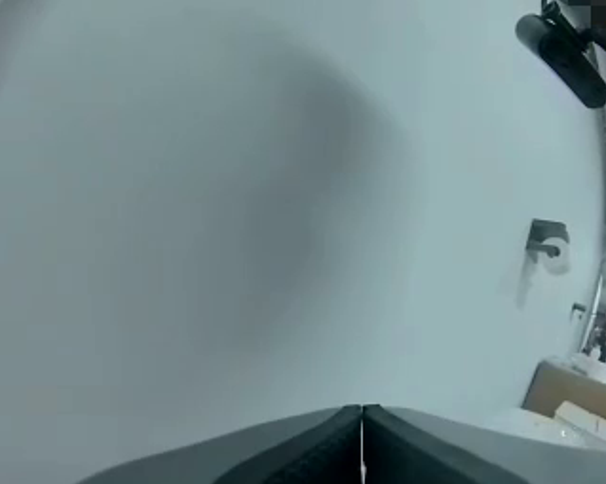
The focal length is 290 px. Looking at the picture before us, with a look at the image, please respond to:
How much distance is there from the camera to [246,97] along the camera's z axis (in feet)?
0.79

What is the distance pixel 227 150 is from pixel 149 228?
3.48 inches

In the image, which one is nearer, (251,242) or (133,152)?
(133,152)

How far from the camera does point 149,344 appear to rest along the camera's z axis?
22.5cm

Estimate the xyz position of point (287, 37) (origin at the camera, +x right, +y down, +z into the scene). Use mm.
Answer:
(-21, -196, 249)

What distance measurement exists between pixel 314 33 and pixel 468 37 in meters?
0.34

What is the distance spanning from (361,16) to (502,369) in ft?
3.27

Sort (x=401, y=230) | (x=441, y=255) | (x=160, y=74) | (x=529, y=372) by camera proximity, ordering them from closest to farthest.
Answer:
(x=160, y=74), (x=401, y=230), (x=441, y=255), (x=529, y=372)

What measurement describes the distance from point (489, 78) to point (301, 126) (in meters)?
0.45

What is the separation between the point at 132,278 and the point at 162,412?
0.420 feet

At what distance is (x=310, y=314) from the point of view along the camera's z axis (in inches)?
12.10

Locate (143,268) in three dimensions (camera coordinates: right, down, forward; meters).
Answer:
(-0.126, 0.019, 0.219)

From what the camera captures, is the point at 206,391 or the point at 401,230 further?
the point at 401,230

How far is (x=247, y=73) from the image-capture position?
0.783 feet

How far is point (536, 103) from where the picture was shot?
605 millimetres

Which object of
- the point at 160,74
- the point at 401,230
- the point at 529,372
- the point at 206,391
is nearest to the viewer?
the point at 160,74

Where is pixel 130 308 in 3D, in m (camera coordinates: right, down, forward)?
(-0.139, 0.050, 0.216)

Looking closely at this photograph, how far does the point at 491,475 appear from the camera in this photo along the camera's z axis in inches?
1.73

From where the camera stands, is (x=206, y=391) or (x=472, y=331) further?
(x=472, y=331)

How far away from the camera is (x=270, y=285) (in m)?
0.28

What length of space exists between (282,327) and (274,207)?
12.1cm

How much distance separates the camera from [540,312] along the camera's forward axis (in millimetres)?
909

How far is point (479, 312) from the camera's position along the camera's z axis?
1.800 feet
